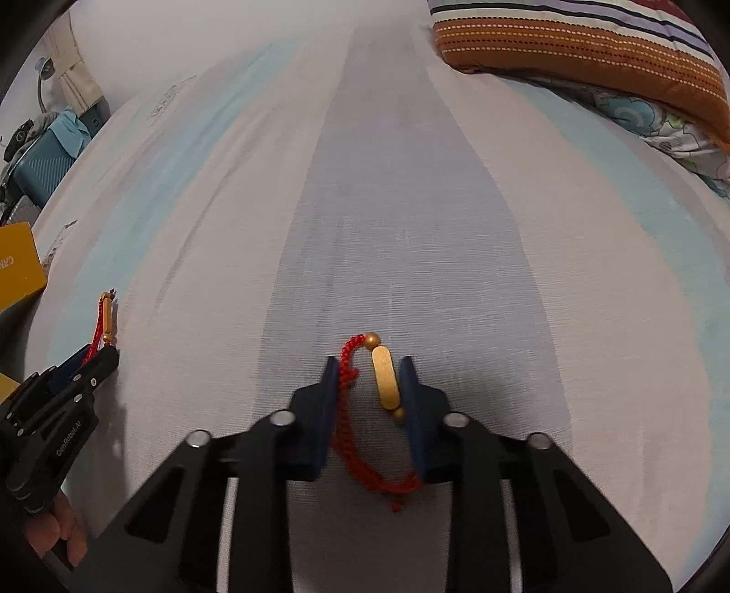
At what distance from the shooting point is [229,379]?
0.399 feet

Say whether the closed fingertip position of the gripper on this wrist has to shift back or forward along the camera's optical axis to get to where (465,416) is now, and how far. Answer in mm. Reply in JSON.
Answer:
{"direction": "back", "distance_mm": 53}

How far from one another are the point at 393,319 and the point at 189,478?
0.357 ft

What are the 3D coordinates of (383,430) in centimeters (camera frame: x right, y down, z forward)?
(0.4, 5.5, 10.7)

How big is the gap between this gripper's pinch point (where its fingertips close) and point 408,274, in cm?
5.5

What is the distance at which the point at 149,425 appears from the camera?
108mm

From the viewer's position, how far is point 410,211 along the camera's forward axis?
17.3 centimetres

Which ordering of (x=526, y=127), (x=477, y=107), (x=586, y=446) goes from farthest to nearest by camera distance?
(x=477, y=107)
(x=526, y=127)
(x=586, y=446)

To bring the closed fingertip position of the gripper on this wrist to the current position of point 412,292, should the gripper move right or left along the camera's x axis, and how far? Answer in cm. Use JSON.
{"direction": "right", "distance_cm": 1.9}

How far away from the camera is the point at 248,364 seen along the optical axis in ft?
0.41

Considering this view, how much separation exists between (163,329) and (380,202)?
0.17m

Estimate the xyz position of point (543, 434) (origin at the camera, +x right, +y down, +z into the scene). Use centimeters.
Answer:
(5.1, 4.1, 6.5)

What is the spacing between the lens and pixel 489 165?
200 millimetres

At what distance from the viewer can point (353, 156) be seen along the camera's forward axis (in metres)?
0.22

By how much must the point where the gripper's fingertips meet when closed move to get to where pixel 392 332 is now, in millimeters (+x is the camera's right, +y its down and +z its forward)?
(8, -20, 2)

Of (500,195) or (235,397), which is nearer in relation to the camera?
(235,397)

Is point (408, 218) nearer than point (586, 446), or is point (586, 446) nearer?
point (586, 446)

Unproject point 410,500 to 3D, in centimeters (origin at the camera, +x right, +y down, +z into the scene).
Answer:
(1.5, 8.2, 9.1)

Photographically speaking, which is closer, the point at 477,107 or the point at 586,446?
the point at 586,446

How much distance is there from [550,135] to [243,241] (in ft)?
1.10

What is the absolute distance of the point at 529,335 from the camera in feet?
0.41

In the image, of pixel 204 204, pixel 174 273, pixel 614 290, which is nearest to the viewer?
pixel 614 290

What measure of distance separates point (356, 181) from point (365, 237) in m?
0.06

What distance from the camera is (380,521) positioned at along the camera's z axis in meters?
0.09

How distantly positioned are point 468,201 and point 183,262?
0.21 m

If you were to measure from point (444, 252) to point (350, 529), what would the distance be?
0.15 metres

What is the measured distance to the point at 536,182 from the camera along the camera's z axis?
0.614 feet
